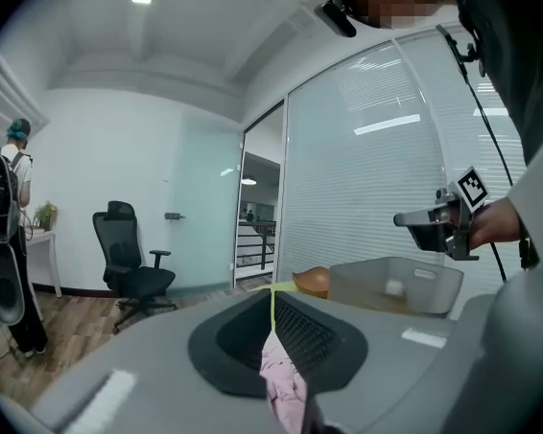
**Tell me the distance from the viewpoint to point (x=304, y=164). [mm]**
1104 mm

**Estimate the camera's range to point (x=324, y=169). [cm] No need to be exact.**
97 cm

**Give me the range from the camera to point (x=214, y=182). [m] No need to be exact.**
1.83 m

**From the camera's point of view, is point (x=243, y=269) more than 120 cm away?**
yes

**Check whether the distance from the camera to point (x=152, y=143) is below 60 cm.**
no

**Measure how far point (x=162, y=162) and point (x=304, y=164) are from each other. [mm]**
1619 mm

